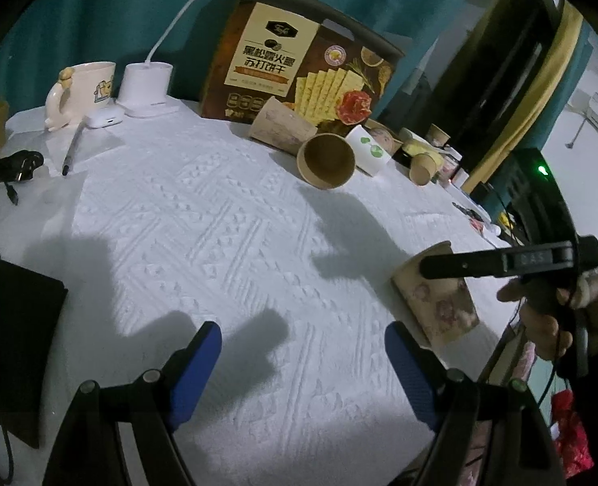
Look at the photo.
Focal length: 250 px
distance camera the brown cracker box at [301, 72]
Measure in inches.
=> 13.7 in.
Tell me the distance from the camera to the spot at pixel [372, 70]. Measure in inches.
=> 14.9 in.
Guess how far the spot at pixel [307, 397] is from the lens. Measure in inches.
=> 5.3 in.
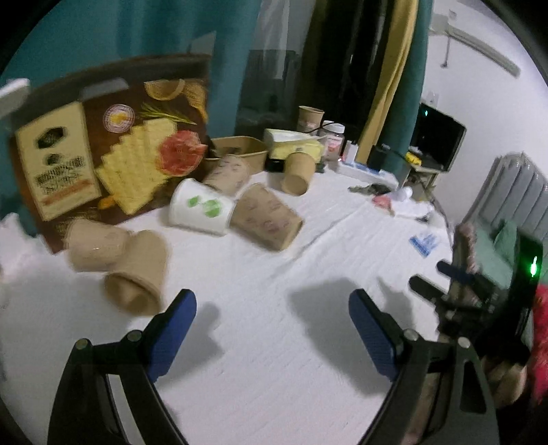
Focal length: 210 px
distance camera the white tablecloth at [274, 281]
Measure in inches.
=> 10.5 in.
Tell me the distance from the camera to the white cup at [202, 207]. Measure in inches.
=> 10.8 in.
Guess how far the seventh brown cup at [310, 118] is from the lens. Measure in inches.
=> 20.4 in.
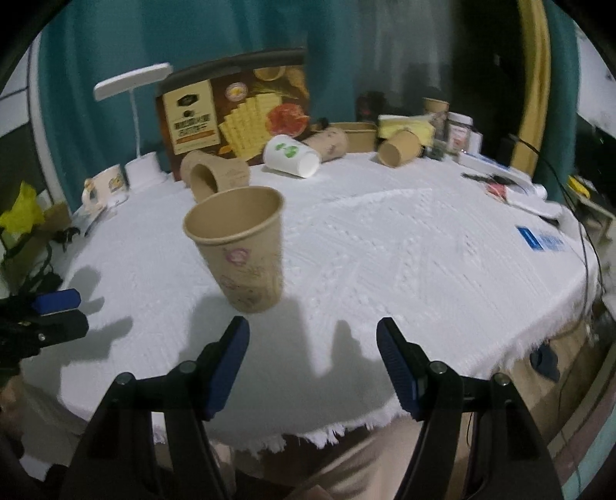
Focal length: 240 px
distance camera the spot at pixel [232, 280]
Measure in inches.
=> 6.2 in.
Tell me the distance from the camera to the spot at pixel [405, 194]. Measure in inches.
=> 12.9 in.
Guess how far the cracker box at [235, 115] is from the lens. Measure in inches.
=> 15.9 in.
